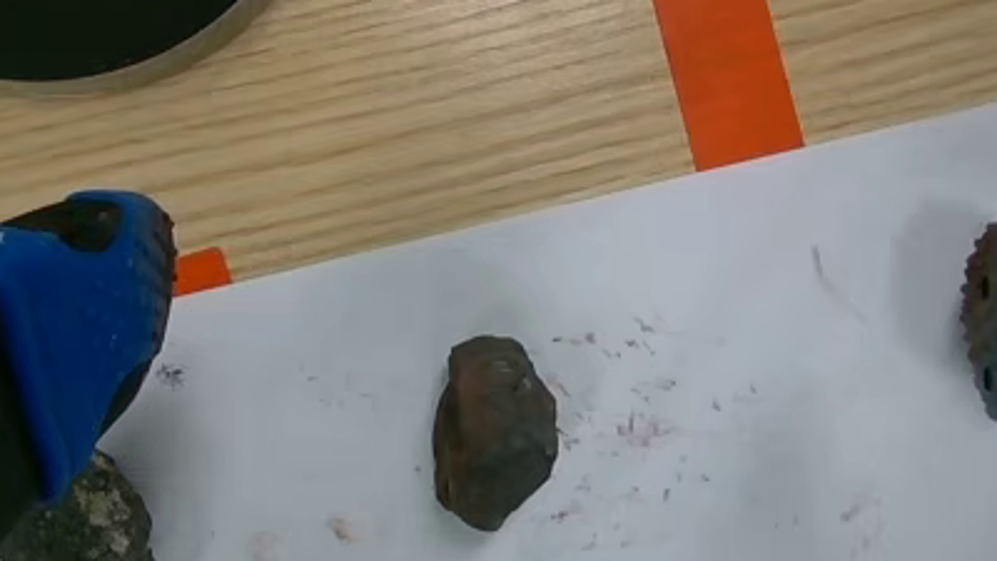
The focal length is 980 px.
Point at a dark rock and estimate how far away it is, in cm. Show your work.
Position in the image: (497, 410)
Endpoints: (496, 337), (496, 527)
Apparent span = 527 - 337 = 190 px
Real span: about 2.9 cm
Depth = focal length * real span / apparent span = 980 * 2.9 / 190 = 15.0 cm
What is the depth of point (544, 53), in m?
0.169
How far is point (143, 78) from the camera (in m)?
0.164
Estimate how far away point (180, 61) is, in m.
0.164
